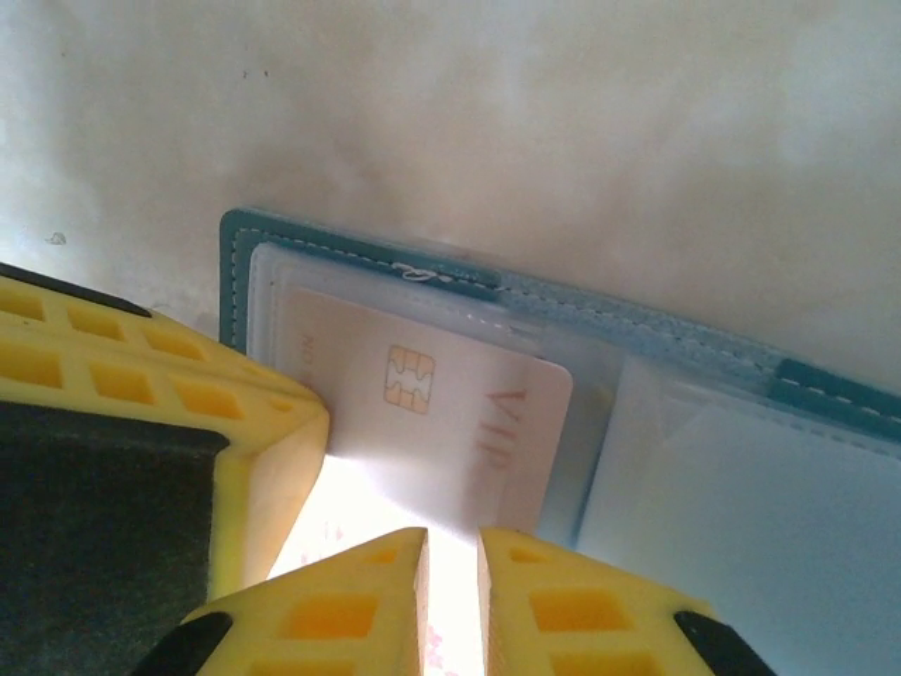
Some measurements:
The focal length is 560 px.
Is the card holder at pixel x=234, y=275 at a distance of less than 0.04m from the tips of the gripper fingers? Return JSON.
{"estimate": false}

